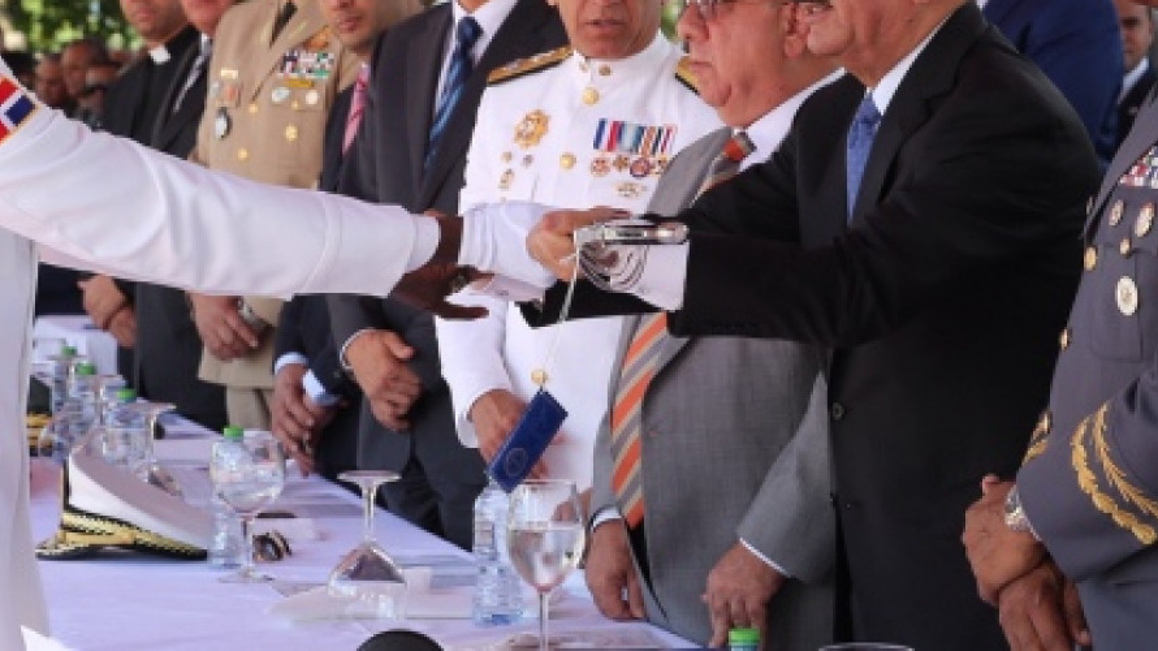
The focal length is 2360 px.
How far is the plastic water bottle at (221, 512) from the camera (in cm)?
369.7
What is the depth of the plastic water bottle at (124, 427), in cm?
408.2
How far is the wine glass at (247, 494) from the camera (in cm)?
365.2
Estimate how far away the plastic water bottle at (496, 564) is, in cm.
322.7
